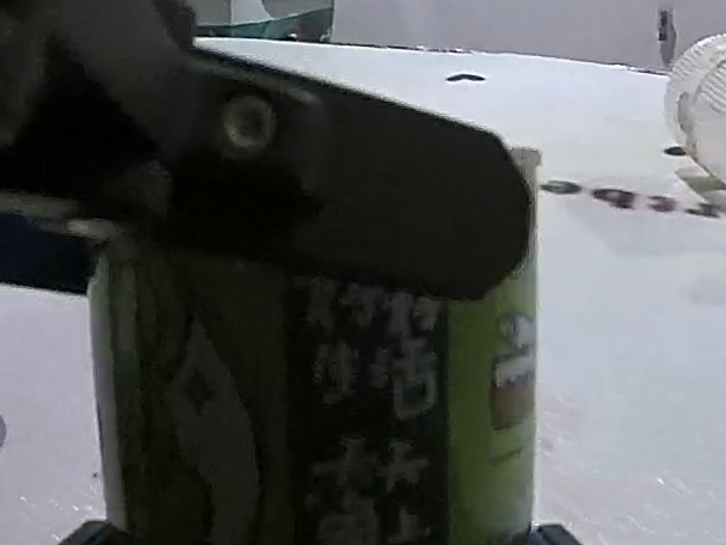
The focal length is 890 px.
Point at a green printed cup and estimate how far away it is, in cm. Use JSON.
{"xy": [321, 452], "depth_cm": 11.2}
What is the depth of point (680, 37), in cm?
119.2
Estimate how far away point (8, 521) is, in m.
0.20
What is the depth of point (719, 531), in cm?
19.2
